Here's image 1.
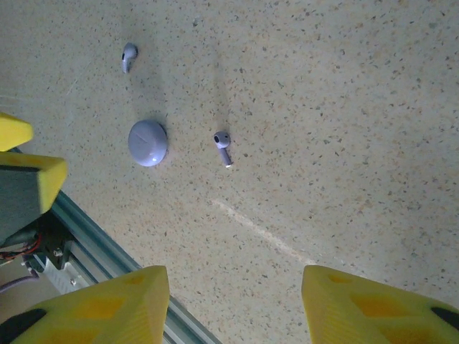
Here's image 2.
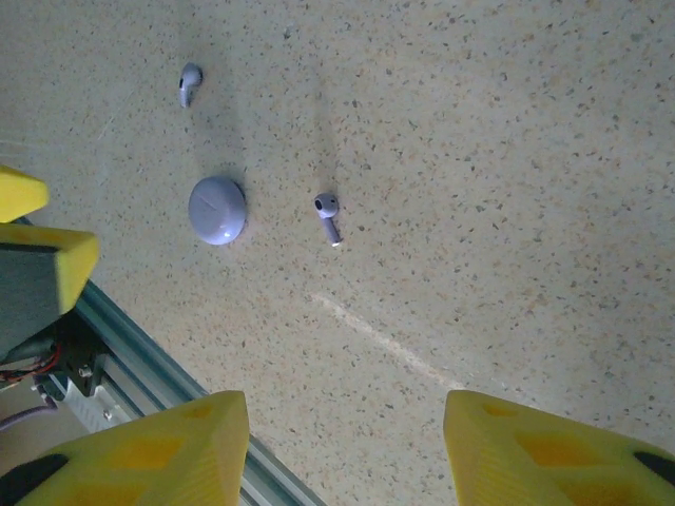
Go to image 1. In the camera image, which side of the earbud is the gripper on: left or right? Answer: right
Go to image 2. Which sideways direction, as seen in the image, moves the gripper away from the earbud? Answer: right
